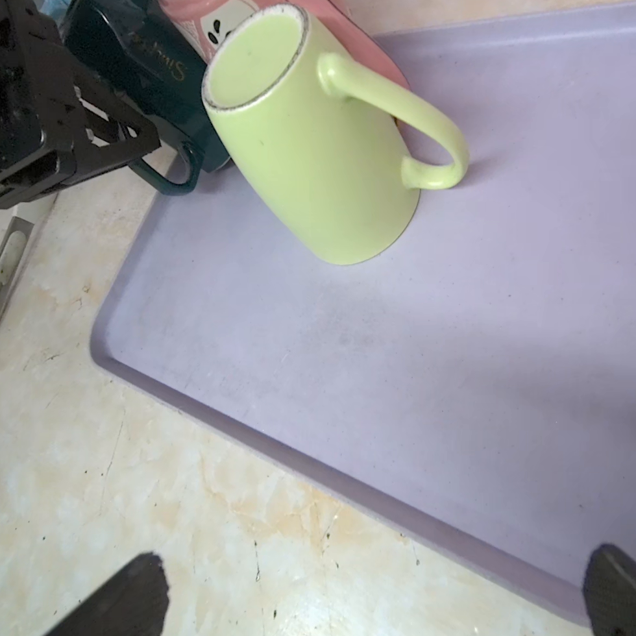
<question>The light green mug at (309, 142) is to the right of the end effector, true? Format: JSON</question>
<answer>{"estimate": false}</answer>
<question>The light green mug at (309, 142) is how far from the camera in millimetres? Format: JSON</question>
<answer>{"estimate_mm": 198}</answer>
